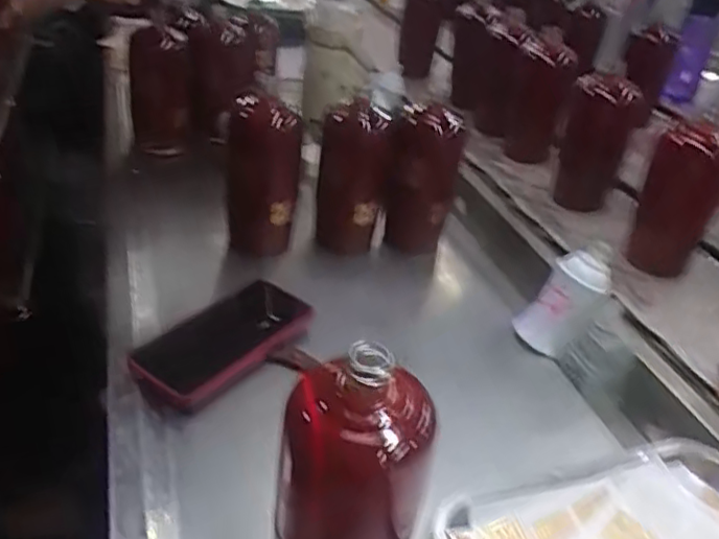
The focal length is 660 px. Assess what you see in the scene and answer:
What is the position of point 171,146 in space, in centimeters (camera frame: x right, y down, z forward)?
(-26.5, -17.3, 93.8)

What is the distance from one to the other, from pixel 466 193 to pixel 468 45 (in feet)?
1.23

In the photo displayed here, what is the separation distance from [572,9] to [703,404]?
0.99 meters

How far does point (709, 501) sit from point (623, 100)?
0.52 metres

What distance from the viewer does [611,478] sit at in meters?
0.51

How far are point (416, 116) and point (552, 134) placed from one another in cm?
32.3

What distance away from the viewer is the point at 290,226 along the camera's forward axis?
766 mm

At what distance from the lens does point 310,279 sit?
0.76 meters

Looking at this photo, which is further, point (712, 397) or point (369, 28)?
point (369, 28)

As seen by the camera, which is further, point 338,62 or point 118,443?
point 338,62

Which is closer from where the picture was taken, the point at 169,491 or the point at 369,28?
the point at 169,491

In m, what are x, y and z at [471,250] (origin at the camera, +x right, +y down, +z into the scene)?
(0.170, -0.029, 1.004)

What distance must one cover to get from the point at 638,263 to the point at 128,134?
3.048 ft

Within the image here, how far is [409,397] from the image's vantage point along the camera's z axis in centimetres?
34.9

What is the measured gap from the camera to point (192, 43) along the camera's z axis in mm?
912

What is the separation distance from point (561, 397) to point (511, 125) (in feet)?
1.72

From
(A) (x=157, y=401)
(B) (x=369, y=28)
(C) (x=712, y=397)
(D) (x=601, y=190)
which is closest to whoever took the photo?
(A) (x=157, y=401)

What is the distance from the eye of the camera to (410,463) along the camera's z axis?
33.6 cm

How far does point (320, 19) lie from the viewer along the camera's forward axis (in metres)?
1.22

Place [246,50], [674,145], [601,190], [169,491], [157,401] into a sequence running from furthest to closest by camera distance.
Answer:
1. [246,50]
2. [601,190]
3. [674,145]
4. [157,401]
5. [169,491]

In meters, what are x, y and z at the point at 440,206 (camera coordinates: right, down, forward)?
(0.098, -0.076, 0.803)

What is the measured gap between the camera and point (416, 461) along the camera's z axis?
340mm

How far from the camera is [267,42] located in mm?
1047
